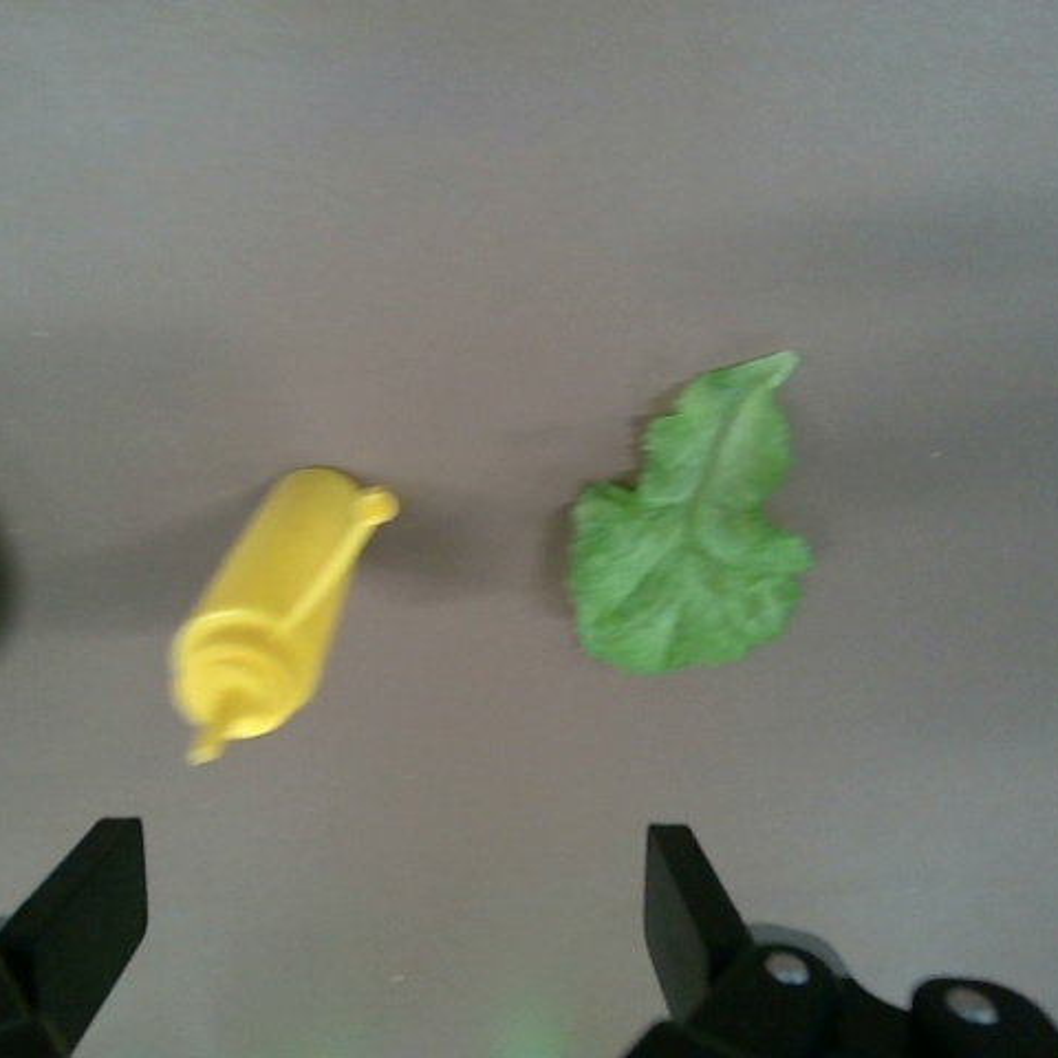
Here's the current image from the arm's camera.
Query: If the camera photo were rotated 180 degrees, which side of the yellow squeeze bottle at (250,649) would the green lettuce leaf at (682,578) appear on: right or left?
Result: Left.
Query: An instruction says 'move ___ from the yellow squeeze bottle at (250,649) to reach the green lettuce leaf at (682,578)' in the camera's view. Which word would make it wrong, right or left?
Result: Left.
